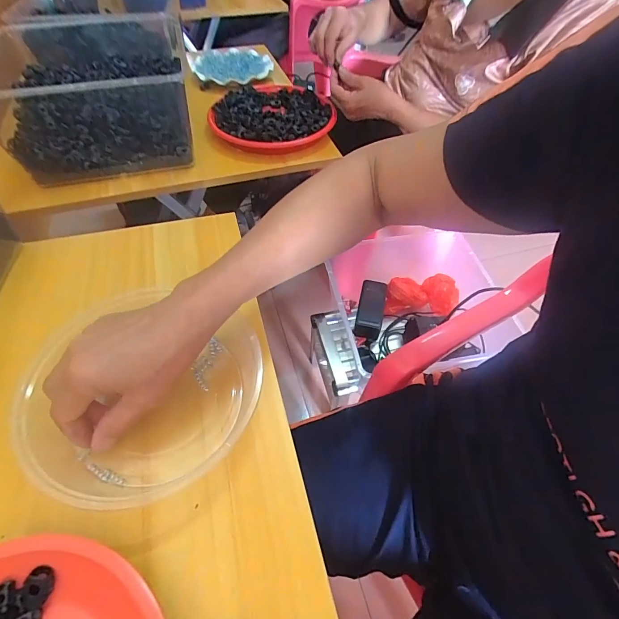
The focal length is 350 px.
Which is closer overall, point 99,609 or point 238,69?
point 99,609

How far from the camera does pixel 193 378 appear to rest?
1.088 ft

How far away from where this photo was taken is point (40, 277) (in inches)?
15.58

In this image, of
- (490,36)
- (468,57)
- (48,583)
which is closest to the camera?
(48,583)

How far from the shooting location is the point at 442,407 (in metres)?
0.39

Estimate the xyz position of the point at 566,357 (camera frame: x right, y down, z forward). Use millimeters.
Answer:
(205, 38, 282)

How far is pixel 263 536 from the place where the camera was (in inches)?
10.38

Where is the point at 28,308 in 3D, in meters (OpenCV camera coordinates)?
(-0.291, -0.001, 0.366)

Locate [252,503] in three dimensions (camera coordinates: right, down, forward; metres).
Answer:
(-0.044, 0.152, 0.276)

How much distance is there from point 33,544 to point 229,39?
1.91m

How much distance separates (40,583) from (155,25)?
35.50 inches

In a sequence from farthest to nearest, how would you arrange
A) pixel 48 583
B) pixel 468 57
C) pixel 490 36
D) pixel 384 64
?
1. pixel 384 64
2. pixel 468 57
3. pixel 490 36
4. pixel 48 583

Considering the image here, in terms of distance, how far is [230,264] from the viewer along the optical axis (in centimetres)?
28.0

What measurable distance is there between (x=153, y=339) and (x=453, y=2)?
2.510 feet

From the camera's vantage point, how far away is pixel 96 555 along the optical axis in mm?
230

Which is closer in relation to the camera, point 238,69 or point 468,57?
point 468,57

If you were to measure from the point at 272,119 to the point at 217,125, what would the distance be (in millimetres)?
110

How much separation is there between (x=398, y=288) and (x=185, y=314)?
0.58 metres

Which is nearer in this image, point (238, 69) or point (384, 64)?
point (238, 69)

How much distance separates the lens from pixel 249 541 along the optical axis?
0.26m

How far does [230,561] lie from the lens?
0.25 meters

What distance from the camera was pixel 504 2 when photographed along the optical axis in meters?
0.58

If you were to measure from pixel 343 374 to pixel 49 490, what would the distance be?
529mm
